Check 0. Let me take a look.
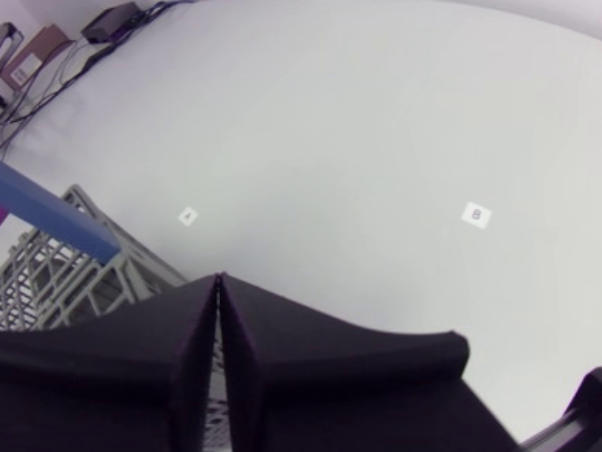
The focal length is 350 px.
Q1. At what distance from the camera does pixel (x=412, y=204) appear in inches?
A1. About 9.3 inches

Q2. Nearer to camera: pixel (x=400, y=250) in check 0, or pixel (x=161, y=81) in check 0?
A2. Pixel (x=400, y=250) in check 0

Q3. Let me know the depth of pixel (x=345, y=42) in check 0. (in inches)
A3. About 13.9 inches

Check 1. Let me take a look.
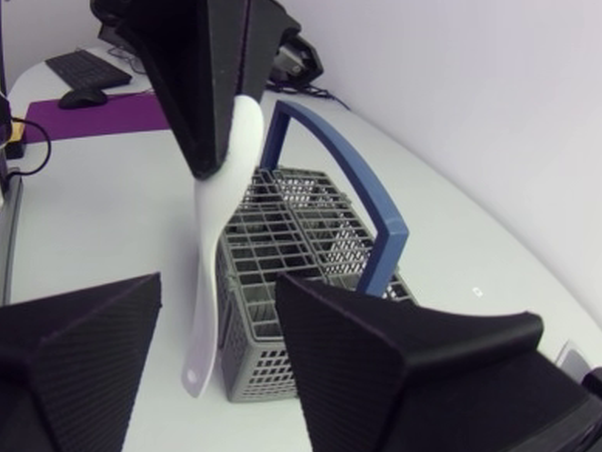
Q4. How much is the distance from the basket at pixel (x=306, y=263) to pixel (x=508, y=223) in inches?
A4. About 24.7 inches

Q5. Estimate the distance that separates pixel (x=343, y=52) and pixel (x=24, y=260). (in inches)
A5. About 40.8 inches

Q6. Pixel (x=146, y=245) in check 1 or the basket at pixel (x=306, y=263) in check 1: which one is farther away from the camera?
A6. Pixel (x=146, y=245) in check 1

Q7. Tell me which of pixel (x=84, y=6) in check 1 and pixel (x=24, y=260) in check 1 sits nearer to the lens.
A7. Pixel (x=24, y=260) in check 1

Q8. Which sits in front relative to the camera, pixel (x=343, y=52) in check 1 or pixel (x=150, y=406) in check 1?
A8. Pixel (x=150, y=406) in check 1

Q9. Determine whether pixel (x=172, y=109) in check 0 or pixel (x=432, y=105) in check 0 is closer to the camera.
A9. Pixel (x=432, y=105) in check 0

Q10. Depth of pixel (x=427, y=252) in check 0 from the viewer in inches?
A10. About 8.5 inches

